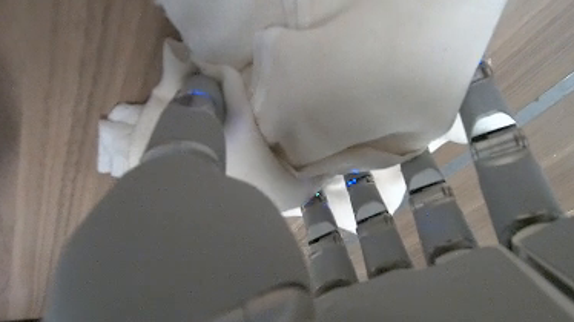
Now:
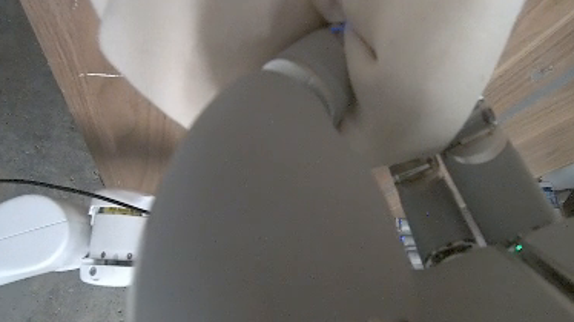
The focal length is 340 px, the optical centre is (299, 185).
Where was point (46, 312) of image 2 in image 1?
out of view
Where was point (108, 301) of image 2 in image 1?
out of view
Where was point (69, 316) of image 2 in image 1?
out of view
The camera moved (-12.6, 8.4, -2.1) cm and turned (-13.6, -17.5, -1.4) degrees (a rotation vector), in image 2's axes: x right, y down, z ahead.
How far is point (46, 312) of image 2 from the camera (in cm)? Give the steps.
Match in image 1: out of view, so can't triangulate
Depth by eye ≈ 64.3 cm
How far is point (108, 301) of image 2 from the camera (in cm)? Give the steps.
Match in image 1: out of view, so can't triangulate
Depth by eye ≈ 67.9 cm
